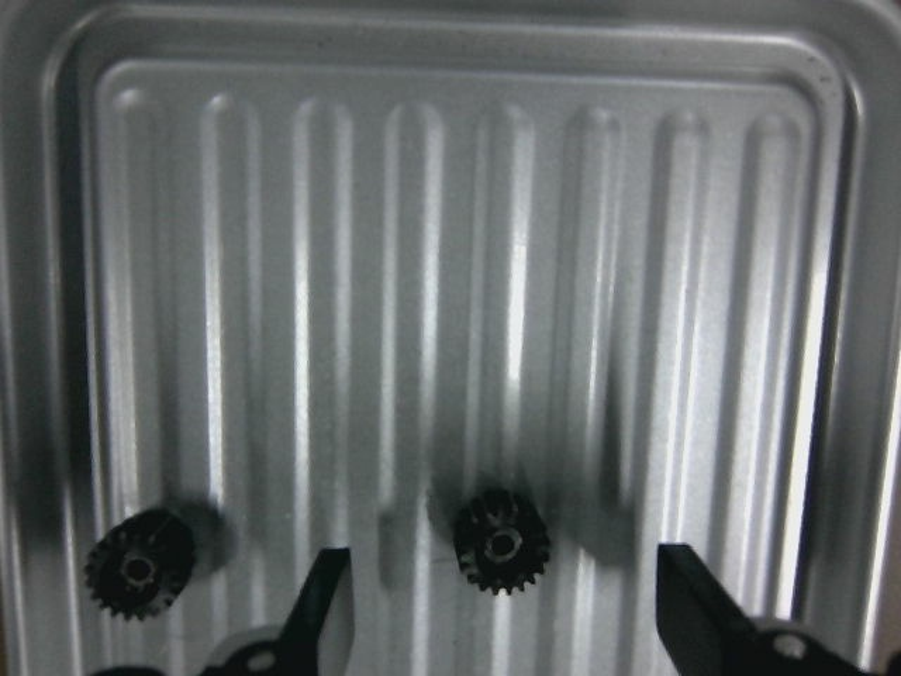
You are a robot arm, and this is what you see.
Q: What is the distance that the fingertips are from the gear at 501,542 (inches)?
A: About 0.5 inches from the gear at 501,542.
